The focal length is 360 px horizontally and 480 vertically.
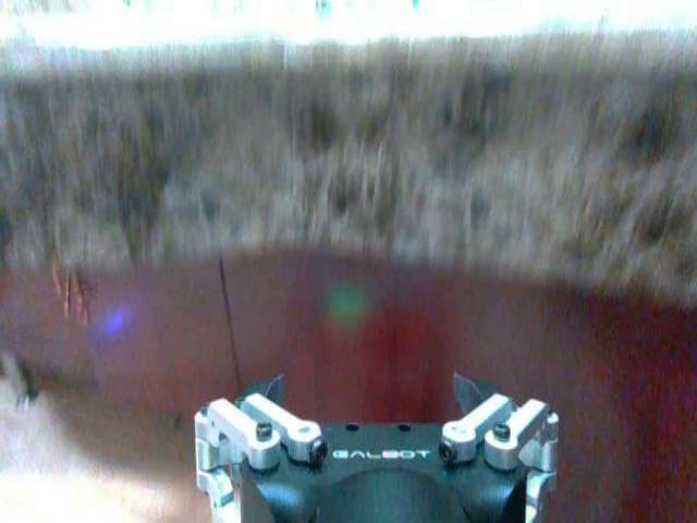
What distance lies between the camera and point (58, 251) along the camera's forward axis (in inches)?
18.11

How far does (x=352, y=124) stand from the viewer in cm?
42.5

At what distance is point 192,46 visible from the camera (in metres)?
0.356

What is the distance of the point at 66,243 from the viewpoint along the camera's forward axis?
0.454 metres
